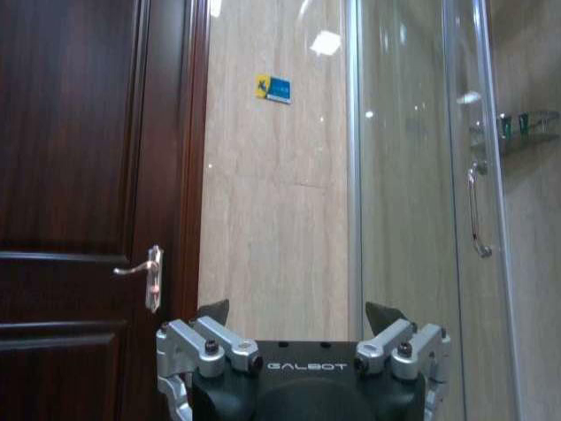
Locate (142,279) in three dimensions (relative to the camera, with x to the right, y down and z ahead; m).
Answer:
(-0.421, 0.158, 0.871)

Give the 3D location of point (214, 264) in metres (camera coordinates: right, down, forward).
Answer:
(-0.197, 0.120, 0.857)

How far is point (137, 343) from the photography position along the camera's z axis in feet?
2.79

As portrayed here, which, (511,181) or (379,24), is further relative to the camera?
(511,181)

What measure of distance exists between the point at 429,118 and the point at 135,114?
0.87m

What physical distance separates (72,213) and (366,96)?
100.5cm

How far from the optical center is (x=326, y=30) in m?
1.10

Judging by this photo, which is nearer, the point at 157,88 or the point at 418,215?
the point at 418,215

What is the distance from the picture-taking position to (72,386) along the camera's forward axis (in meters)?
0.79

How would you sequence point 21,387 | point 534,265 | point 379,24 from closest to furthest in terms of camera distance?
point 21,387 < point 379,24 < point 534,265

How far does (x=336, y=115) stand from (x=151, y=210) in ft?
2.25

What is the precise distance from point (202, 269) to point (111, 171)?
359 millimetres

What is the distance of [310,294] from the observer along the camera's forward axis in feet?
3.12

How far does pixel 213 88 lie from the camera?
3.024 ft

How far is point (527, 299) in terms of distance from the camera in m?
1.24

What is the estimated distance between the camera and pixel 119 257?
2.814 ft

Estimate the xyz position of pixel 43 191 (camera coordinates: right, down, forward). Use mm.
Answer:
(-669, -40, 812)

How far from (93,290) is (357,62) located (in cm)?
105.3

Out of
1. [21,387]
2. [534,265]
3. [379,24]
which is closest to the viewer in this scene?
[21,387]

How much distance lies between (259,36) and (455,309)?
85.5cm

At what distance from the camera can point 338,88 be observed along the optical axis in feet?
3.56

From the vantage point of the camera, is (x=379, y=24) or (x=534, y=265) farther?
(x=534, y=265)

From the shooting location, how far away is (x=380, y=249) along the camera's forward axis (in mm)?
932
